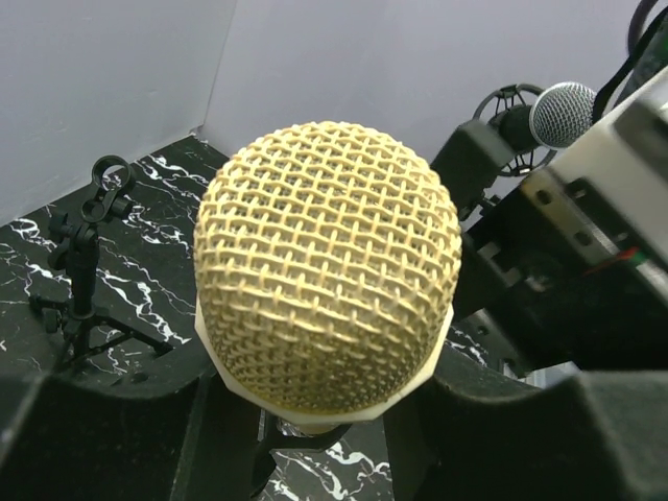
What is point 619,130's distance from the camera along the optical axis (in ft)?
0.421

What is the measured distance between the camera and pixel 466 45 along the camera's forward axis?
0.603 meters

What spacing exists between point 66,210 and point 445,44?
603mm

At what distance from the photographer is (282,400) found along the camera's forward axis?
75 mm

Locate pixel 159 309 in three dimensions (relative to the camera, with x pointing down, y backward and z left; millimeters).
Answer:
(72, -526, 216)

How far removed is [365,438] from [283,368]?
16mm

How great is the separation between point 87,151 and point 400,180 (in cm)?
64.6

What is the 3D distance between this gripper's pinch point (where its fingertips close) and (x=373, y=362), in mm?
88

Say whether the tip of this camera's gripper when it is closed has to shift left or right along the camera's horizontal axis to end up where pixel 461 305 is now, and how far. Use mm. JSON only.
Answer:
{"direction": "right", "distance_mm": 67}

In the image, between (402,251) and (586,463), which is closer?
(586,463)

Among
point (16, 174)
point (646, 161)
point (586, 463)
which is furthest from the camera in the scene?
point (16, 174)

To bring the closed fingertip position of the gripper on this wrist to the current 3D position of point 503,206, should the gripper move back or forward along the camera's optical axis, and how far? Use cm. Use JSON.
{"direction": "forward", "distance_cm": 2.1}

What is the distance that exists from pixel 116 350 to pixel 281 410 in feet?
1.531

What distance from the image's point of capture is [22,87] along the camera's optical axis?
44.3 centimetres

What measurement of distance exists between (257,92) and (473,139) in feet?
2.271

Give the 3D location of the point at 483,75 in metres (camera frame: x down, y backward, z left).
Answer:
(-0.270, -0.614, -0.238)

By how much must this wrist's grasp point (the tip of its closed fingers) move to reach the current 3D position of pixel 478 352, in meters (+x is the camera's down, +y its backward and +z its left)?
(0.158, -0.583, -0.276)

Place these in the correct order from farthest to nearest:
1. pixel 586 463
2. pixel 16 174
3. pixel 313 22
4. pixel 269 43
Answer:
pixel 269 43
pixel 313 22
pixel 16 174
pixel 586 463

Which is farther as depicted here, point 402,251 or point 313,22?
point 313,22

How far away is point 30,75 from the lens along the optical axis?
1.457ft

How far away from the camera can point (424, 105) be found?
668 mm

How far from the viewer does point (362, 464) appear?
0.063 metres

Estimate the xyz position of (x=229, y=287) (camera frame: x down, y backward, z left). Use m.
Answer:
(0.005, -0.061, 0.014)

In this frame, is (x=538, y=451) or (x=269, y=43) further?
(x=269, y=43)

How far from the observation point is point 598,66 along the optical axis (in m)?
0.554

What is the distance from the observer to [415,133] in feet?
2.279

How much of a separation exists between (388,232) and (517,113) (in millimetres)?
378
